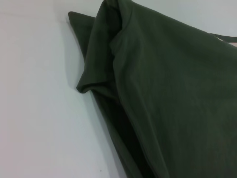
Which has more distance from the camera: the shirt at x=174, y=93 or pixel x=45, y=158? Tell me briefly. Probably the shirt at x=174, y=93.
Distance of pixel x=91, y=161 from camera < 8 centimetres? no
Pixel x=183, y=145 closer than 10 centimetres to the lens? no
